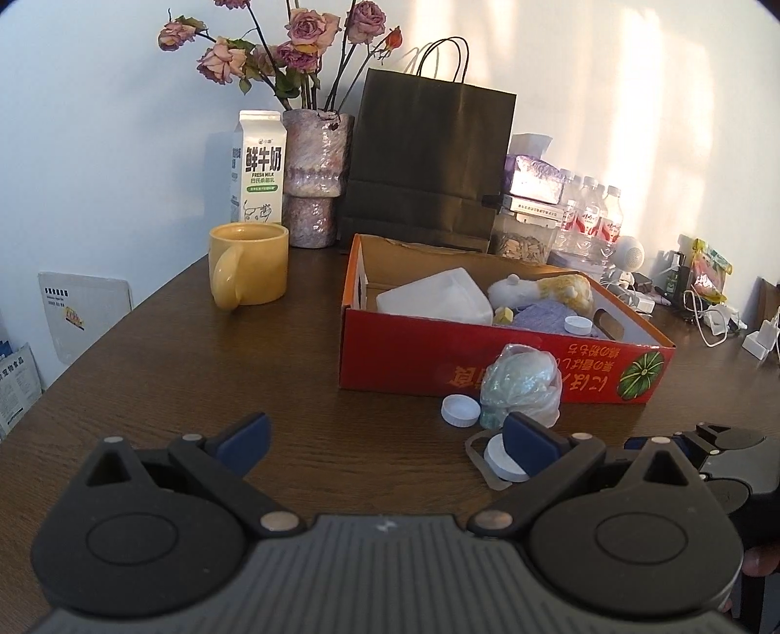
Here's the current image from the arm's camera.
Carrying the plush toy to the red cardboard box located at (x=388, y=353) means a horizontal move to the left in the frame.
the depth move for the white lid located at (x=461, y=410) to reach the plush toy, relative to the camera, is farther
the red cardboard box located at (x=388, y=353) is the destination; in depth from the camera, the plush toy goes closer
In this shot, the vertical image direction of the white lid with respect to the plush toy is down.
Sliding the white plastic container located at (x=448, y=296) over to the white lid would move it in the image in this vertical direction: down.
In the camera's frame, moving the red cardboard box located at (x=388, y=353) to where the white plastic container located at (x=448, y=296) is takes 50 mm to the right, 45 mm up and 35 mm forward.
